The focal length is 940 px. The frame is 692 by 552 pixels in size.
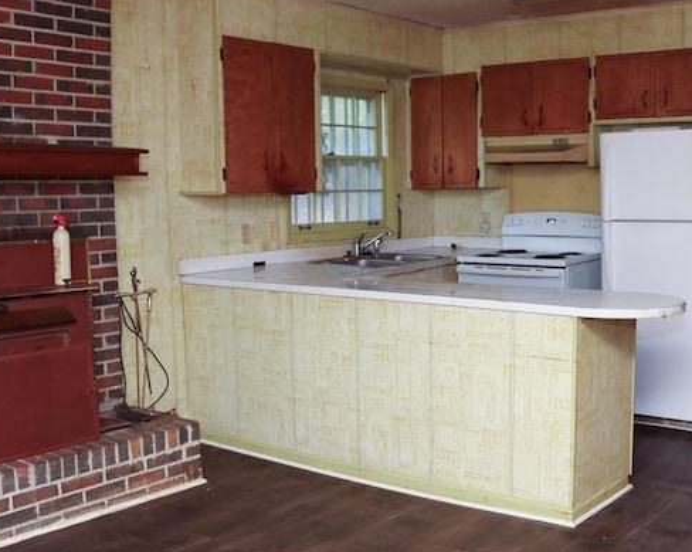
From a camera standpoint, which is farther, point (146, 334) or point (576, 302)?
point (146, 334)

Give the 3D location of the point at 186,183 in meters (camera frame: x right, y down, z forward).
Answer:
(-0.83, -0.48, 4.88)

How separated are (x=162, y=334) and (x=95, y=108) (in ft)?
3.91

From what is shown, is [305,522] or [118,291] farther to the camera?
[118,291]

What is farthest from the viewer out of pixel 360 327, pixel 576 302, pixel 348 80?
pixel 348 80

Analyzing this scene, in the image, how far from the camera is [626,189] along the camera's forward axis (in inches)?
201

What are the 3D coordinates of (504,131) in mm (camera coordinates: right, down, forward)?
(1019, -932, 6061)

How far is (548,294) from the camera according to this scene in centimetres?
391

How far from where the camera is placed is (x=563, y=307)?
3.56m

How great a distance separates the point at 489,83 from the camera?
20.0 feet

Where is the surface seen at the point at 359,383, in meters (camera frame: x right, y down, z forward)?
(0.06, 0.49, 4.29)

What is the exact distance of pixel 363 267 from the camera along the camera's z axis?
5645mm

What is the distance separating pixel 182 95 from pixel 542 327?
2.29m

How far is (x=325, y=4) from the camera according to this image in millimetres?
5277

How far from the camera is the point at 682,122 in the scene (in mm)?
5509

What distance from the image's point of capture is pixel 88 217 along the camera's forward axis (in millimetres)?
4448

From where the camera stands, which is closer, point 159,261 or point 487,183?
point 159,261

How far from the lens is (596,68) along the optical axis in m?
5.68

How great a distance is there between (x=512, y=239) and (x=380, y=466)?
2.54 m

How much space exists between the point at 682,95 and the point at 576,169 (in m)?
0.93

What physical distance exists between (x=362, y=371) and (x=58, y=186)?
5.33 ft

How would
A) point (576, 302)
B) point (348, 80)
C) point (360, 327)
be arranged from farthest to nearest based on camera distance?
1. point (348, 80)
2. point (360, 327)
3. point (576, 302)

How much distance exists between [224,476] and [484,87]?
3121mm
